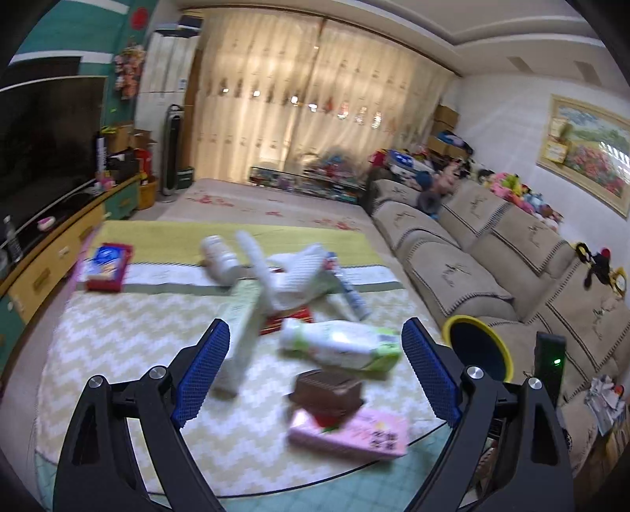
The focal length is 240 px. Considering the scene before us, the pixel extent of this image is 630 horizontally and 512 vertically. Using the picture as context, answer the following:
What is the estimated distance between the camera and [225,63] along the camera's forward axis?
6.342 ft

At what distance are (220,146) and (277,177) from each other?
0.817 meters

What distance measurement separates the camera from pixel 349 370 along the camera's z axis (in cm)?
30.8

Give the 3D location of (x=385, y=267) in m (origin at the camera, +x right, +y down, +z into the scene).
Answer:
(0.171, 0.018, 0.549)

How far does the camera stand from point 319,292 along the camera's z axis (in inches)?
15.33

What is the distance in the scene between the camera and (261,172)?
254.8 centimetres

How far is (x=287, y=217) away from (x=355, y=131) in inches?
61.45

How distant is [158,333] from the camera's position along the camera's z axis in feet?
0.881

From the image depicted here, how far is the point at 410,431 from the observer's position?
0.775 feet

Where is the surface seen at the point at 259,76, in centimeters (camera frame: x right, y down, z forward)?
(-60.5, -208.2, 211.2)

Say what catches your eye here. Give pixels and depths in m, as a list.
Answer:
- beige sofa (472,252): 1.627 m
- green-and-white plastic drink bottle (340,348): 0.286 m
- small brown square tub (326,389): 0.219 m
- table (130,338): 0.245 m
- flat pink carton (349,431): 0.198 m
- tall pale green box (242,331): 0.234 m

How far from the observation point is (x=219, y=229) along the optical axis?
1.573 feet

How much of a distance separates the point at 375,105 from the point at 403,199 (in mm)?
1298

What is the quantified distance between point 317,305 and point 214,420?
24.6 cm

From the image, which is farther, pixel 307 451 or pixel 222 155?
pixel 222 155

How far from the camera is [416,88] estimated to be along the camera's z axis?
2213 millimetres

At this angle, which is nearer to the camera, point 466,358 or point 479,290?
point 466,358
